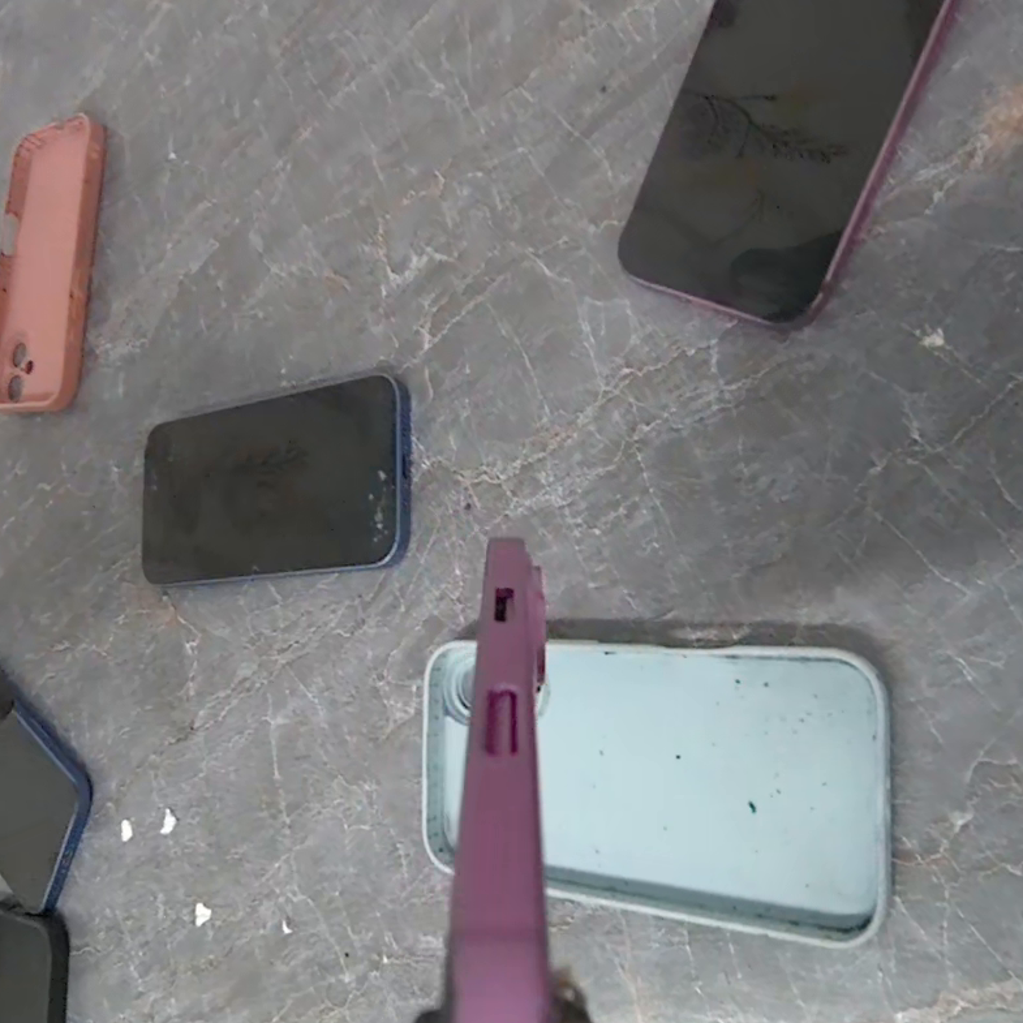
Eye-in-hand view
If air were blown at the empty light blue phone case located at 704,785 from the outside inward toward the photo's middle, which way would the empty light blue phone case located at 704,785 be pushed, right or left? left
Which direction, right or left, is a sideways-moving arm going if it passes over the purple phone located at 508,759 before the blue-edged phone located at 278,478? left
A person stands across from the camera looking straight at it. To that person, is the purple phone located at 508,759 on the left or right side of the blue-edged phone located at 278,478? left
